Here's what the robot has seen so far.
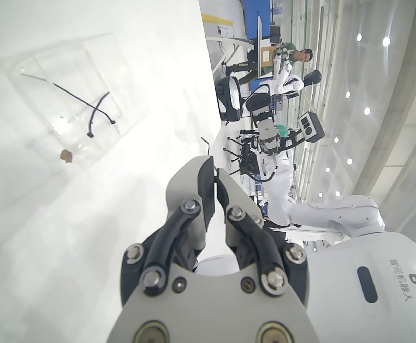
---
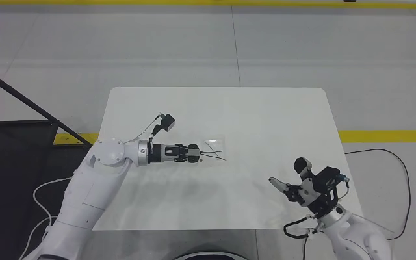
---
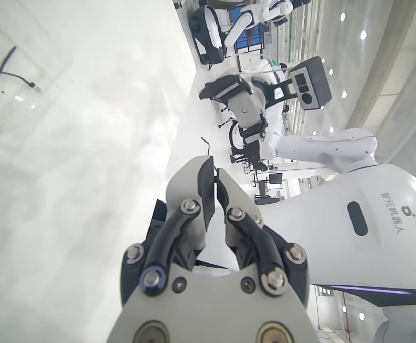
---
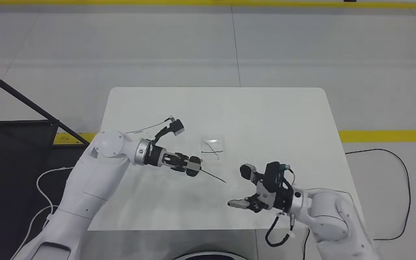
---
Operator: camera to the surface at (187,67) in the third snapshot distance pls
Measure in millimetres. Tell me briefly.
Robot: Roughly 518mm from the viewpoint.
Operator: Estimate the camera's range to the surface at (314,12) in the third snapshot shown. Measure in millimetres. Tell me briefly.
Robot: Maybe 4106mm.
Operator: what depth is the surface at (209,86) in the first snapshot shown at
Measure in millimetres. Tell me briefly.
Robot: Its depth is about 563mm.
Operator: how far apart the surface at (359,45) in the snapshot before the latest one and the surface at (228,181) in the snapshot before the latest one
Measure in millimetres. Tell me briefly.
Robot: ~5986mm
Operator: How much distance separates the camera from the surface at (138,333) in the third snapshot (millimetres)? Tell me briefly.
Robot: Around 47mm.
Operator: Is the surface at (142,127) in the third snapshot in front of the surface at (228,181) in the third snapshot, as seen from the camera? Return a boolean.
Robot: false
